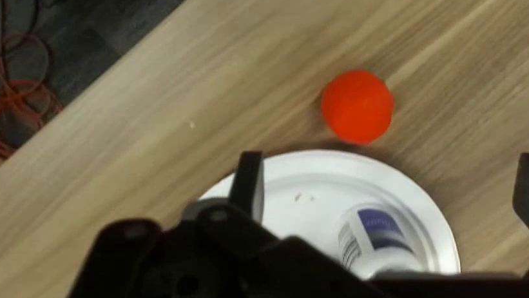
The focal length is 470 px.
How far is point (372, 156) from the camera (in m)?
0.33
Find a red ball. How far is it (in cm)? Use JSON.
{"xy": [359, 101], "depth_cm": 27.5}
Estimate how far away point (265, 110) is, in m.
0.31
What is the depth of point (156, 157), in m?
0.31
